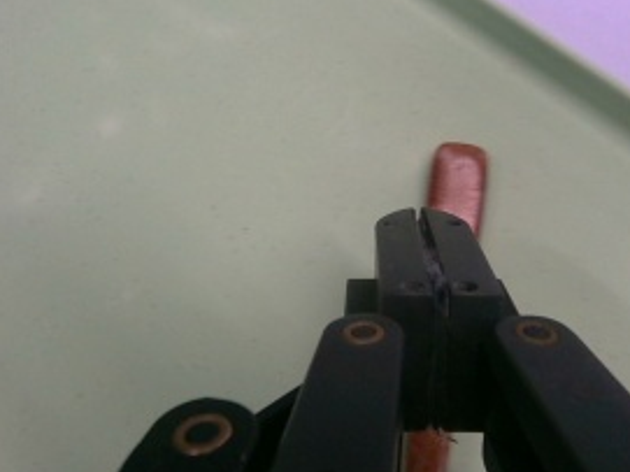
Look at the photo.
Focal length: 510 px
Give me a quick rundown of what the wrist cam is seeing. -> A black two-finger gripper with its jaws together is over a pale, greenish-grey surface. A reddish-brown, elongated object with a rounded end lies beneath it, partly hidden by the gripper. There's a raised edge and a patch of purple in the top right corner.
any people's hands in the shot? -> No, none visible.
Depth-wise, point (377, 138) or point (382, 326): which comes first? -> point (382, 326)
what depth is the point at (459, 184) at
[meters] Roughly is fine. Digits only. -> 0.14
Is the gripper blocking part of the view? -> Yes, it covers much of the lower part of the frame.
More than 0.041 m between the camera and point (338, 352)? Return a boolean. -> True
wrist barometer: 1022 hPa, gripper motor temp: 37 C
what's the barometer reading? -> 1022 hPa
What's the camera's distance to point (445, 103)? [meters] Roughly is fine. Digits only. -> 0.15
